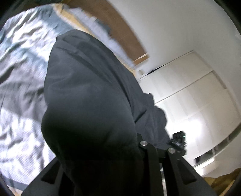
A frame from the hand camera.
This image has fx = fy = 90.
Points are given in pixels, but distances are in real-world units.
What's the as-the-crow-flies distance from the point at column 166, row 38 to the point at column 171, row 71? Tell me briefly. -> Estimated: 77 centimetres.
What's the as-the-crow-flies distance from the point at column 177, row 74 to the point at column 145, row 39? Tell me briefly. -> Estimated: 103 centimetres.
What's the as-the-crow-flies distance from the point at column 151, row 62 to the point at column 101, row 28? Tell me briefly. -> Estimated: 133 centimetres.
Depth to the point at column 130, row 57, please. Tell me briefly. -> Depth: 161 centimetres.
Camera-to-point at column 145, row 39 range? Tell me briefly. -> Its depth is about 135 centimetres.
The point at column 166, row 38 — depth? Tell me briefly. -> Estimated at 135 centimetres.
